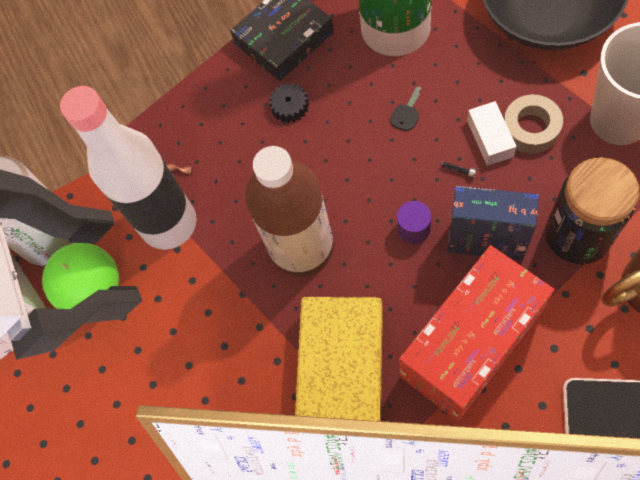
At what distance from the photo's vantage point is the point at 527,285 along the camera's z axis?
2.164 ft

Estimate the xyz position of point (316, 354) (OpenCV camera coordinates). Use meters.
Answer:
(-0.003, 0.102, 0.694)

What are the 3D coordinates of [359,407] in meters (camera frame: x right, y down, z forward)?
(0.034, 0.145, 0.673)

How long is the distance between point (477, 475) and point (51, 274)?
0.425m

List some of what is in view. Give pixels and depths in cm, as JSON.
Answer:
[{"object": "box", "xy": [282, 34], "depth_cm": 83.6}, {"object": "sponge", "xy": [340, 358], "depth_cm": 69.1}]

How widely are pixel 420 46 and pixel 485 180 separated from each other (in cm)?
17.3

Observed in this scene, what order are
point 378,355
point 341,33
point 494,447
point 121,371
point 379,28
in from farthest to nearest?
1. point 341,33
2. point 379,28
3. point 121,371
4. point 378,355
5. point 494,447

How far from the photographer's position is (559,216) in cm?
68.3

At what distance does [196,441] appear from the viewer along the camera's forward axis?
535 mm

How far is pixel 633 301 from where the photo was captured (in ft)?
2.318

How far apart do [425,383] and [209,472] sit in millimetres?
192

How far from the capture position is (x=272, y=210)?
63.5 centimetres

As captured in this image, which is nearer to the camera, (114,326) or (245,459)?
(245,459)

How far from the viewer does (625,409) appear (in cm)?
67.7

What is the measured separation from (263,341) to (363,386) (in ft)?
0.379

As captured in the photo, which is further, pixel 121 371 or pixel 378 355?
pixel 121 371

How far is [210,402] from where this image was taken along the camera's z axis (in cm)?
72.6

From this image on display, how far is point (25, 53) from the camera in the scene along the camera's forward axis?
191.0 centimetres
